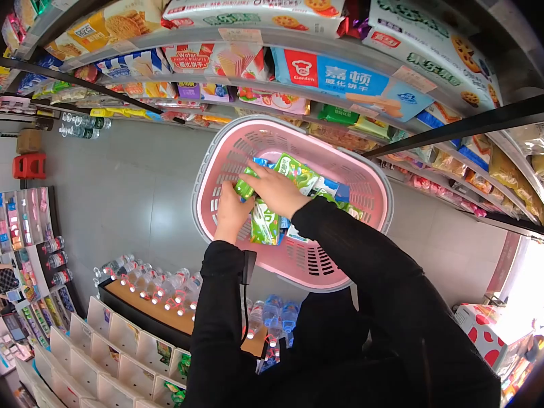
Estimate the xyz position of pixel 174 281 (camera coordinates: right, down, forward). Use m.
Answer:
(-0.591, 0.478, 1.119)

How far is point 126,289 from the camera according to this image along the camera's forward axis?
1022 millimetres

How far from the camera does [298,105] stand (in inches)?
19.40

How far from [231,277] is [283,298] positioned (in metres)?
1.051

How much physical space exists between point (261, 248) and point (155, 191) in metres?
1.049

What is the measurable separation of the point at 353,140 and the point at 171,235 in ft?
4.078

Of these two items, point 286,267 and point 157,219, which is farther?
point 157,219

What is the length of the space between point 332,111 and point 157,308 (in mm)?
1295

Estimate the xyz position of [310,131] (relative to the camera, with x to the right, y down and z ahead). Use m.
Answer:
(0.141, -0.258, 0.711)

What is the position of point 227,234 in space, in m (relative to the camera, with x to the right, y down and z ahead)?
(-0.081, 0.057, 0.376)

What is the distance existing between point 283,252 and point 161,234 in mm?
1093

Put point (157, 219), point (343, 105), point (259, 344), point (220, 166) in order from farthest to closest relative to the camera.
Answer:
point (157, 219) > point (259, 344) > point (220, 166) > point (343, 105)

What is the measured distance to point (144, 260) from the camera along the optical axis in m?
1.352

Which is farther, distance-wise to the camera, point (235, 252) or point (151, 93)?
point (151, 93)

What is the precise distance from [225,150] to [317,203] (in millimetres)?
239

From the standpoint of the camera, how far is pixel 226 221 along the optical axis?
388 millimetres

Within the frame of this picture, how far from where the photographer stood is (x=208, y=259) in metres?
0.347

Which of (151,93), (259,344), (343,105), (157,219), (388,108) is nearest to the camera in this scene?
(388,108)

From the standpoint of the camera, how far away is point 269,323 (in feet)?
3.301

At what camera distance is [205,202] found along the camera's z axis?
1.485 feet

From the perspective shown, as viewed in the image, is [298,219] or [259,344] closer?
[298,219]

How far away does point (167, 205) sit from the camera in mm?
1198

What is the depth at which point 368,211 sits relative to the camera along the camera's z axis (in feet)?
1.558
